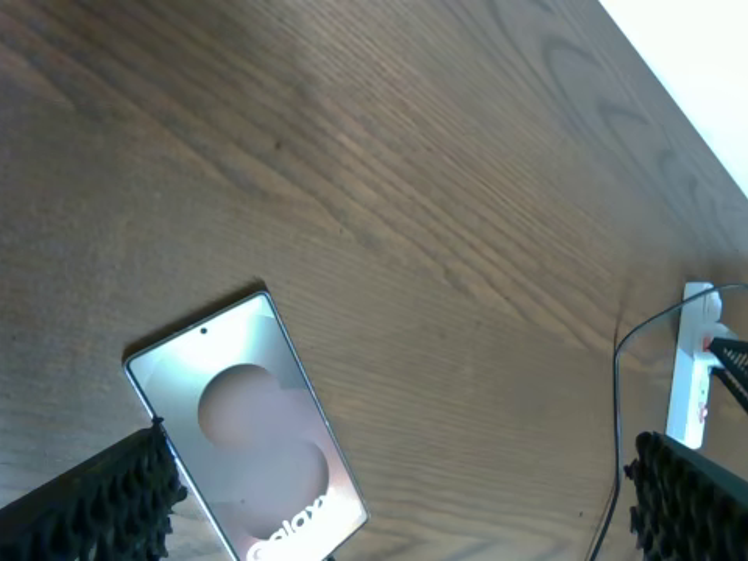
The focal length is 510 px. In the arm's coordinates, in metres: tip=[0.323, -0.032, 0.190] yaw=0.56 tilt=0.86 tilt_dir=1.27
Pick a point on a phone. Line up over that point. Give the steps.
Phone: at (218, 379)
Spot straight below the gripper: (145, 366)
Error right in the image ≈ 0.034 m
Error up in the image ≈ -0.008 m
Image right, in the arm's axes = (cos(yaw), sin(yaw)) = (cos(0.56), sin(0.56)) = (0.847, 0.531)
Image up, in the arm's axes = (-sin(yaw), cos(yaw)) = (-0.531, 0.847)
Move = error right × image right + error up × image up = 0.034 × (0.847, 0.531) + (-0.008) × (-0.531, 0.847) = (0.033, 0.011) m
New position = tip + move = (0.323, -0.032) + (0.033, 0.011) = (0.356, -0.021) m
Length of the move = √(0.033² + 0.011²) = 0.035 m
Lined up before moving (within 0.02 m)? 0.035 ≥ 0.02, so no
